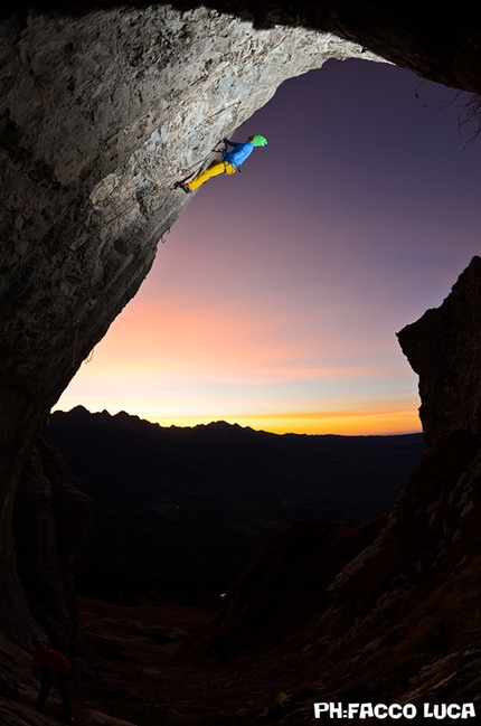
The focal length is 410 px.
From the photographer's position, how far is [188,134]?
445 inches

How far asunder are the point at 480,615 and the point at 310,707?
4730mm

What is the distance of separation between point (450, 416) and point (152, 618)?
37639 millimetres

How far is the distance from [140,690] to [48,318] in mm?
14493

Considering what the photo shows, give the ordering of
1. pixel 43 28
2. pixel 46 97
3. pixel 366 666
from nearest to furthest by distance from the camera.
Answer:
pixel 43 28 < pixel 46 97 < pixel 366 666

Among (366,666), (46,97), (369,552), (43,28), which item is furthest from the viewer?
(369,552)

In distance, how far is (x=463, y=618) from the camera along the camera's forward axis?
30.2 ft

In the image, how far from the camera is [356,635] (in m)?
15.6

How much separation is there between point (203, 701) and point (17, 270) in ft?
49.6

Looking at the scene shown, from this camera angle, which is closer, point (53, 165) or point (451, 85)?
point (451, 85)

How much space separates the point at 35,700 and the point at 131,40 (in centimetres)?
1372

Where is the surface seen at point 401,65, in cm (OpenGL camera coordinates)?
(314, 581, -805)

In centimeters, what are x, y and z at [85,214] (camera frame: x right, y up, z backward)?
(-397, 381, -1055)

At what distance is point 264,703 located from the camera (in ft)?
40.5

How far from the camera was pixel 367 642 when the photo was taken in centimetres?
1389

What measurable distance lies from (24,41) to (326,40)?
7.36 m

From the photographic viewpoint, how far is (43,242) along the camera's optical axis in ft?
32.3

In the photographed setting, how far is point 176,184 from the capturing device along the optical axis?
12758 mm

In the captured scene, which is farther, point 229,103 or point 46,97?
point 229,103

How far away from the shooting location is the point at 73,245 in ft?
36.3

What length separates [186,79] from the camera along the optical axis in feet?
30.9

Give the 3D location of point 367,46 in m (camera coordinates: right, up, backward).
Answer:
(2.57, 6.42, -8.35)

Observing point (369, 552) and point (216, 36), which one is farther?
point (369, 552)
